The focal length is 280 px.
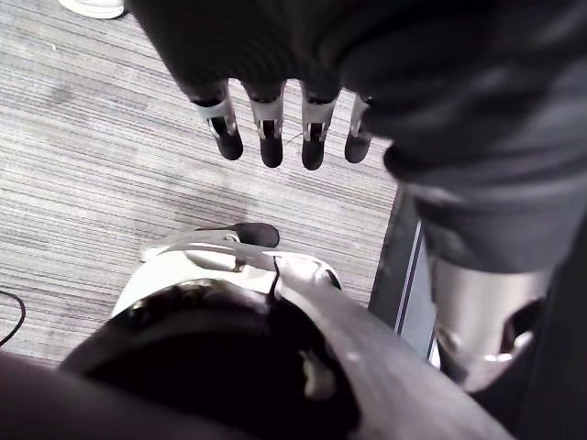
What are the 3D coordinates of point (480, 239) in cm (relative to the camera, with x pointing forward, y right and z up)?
(6.3, 4.1, -0.3)

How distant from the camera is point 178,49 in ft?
0.256

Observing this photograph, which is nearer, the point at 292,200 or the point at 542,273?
the point at 542,273

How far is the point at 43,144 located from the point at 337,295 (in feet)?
2.181

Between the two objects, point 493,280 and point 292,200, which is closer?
point 493,280

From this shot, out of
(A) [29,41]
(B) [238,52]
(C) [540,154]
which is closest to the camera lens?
(C) [540,154]

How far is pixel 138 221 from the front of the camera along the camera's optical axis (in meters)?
0.562

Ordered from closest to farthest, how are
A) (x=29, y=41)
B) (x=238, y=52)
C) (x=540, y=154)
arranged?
(x=540, y=154) → (x=238, y=52) → (x=29, y=41)

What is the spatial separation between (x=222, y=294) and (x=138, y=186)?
0.521 m

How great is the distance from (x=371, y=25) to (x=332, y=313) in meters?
0.096

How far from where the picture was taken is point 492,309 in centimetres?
7.2

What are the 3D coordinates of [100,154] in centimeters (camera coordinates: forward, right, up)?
(54.5, -39.3, 14.3)

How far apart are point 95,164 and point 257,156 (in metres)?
0.313

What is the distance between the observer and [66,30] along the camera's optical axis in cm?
52.6

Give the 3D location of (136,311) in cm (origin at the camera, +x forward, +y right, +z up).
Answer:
(13.0, -7.7, -3.9)

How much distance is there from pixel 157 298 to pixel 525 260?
0.477 ft

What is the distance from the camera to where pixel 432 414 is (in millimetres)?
77

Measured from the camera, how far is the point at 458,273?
0.072 metres

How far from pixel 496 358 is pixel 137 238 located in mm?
618

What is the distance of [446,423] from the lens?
0.076m

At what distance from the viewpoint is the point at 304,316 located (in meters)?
0.123

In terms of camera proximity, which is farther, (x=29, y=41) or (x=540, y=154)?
(x=29, y=41)

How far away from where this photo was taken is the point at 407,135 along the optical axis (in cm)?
6.0
